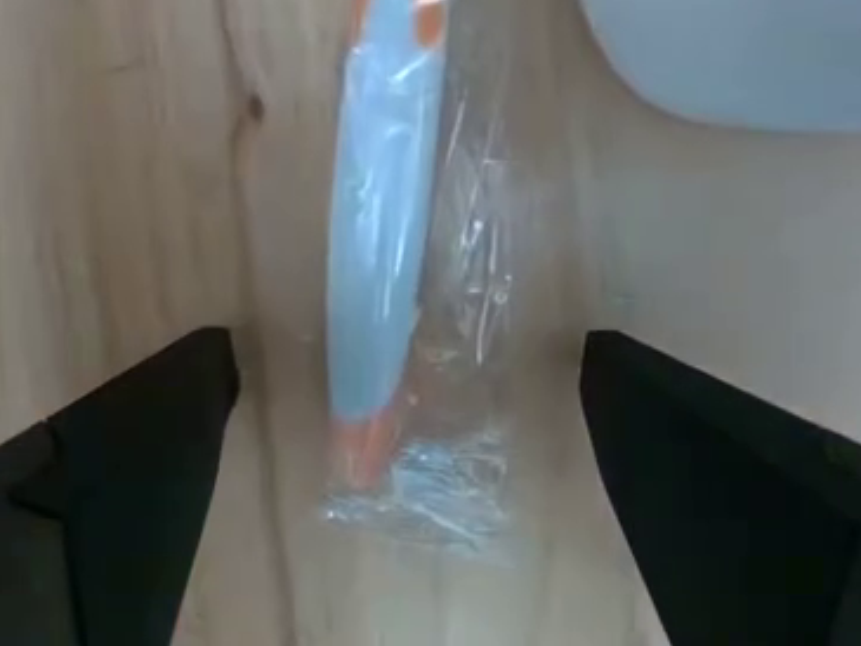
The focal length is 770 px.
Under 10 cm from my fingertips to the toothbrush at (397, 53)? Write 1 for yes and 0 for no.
1
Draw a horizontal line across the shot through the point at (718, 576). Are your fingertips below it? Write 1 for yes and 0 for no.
0
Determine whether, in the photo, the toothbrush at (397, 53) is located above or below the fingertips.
above
